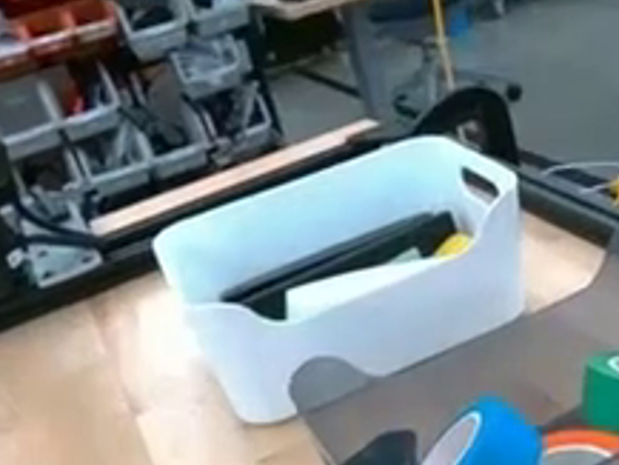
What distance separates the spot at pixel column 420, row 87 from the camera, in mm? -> about 3878 millimetres
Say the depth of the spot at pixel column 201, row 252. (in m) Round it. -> about 0.58 metres
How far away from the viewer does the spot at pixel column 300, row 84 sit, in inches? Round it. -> about 155 inches
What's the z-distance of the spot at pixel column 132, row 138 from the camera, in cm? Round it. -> about 237 centimetres
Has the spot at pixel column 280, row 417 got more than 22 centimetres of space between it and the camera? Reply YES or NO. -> YES
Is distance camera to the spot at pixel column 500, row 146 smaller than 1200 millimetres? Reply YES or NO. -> YES
